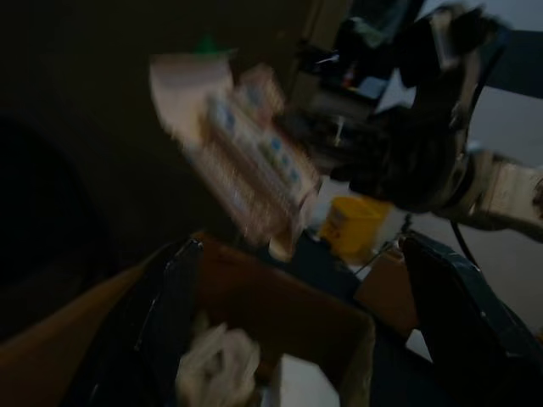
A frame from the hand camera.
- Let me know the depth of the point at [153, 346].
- 7.1 centimeters
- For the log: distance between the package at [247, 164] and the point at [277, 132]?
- 3.6 centimeters
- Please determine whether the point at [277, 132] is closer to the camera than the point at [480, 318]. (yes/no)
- no
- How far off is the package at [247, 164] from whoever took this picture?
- 20.7 centimeters
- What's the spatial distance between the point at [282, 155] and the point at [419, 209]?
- 11.2 centimeters
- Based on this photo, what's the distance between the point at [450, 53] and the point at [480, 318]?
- 21.5 centimeters
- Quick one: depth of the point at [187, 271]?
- 9.7 centimeters
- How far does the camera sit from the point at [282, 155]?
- 21.9 centimeters
